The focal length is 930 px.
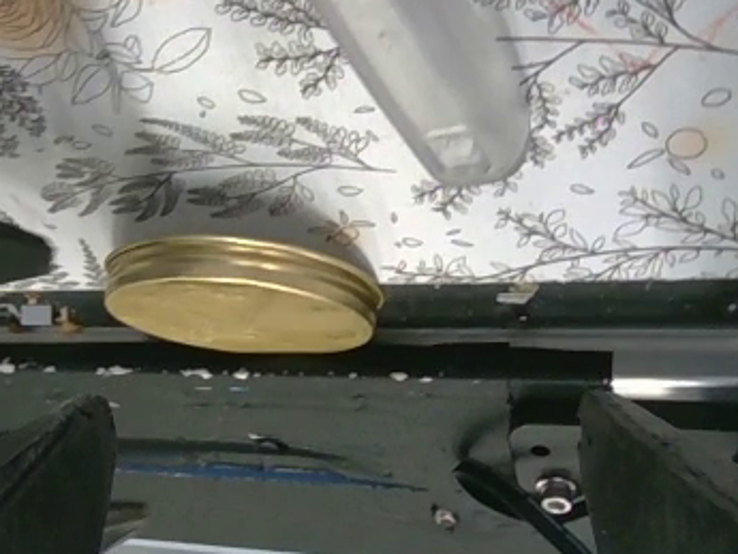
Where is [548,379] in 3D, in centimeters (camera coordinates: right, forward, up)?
(5.6, 29.2, -3.2)

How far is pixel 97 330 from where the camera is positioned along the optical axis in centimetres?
34.8

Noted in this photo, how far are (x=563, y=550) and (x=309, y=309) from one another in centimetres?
14.6

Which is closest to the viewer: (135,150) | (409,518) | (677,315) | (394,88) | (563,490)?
(394,88)

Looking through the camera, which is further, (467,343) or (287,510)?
(287,510)

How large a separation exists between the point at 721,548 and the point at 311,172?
177mm

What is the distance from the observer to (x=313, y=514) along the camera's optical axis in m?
0.38

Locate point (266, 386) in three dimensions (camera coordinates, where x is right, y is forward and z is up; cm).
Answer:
(-3.6, 32.5, -3.8)

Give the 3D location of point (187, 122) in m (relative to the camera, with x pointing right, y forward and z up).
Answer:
(-0.049, 0.248, 0.041)

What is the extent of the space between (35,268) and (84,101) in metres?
0.05

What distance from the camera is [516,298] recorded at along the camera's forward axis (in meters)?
0.29

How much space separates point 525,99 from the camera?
222 mm

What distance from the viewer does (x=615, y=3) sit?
20.0 cm

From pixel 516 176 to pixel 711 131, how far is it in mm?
48

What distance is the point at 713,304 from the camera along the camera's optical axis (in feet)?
0.92

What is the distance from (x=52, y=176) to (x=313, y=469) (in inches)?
5.98

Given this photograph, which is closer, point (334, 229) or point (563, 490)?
point (334, 229)

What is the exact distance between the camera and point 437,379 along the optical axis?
0.993ft

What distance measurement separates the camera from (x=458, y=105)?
8.93 inches

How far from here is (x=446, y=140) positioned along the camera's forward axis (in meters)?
0.23

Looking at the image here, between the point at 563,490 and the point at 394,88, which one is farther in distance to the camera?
the point at 563,490

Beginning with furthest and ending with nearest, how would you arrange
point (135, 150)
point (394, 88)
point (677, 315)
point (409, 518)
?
1. point (409, 518)
2. point (677, 315)
3. point (135, 150)
4. point (394, 88)

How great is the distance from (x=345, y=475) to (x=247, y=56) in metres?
0.18
